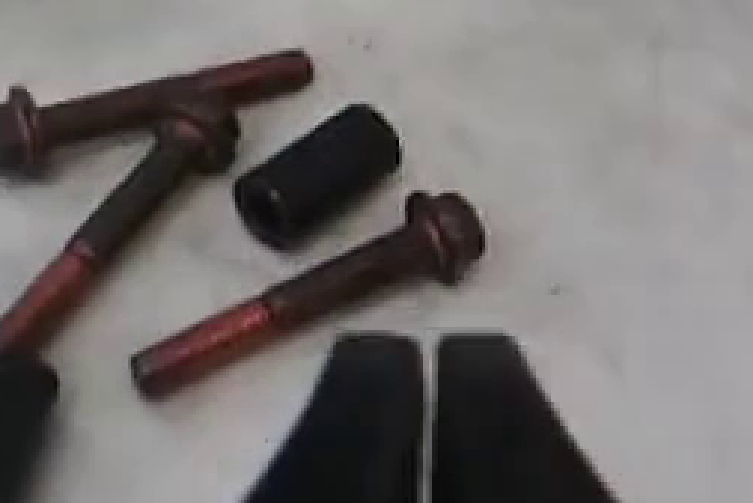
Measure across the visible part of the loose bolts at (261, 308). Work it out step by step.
Physical span ≈ 7.3 cm
Opposite edges: (131, 360), (477, 223)
Span in the image = √((477 − 131)² + (360 − 223)²) = 372 px
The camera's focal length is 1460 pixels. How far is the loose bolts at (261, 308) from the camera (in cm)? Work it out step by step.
Distance from the camera = focal length × physical span / span in the image = 1460 × 7.3 / 372 = 28.7 cm
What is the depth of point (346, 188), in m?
0.303
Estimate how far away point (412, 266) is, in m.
0.291
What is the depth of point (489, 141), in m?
0.332
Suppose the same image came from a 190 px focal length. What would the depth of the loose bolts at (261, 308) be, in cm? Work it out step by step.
Distance from the camera = focal length × physical span / span in the image = 190 × 7.3 / 372 = 3.7 cm
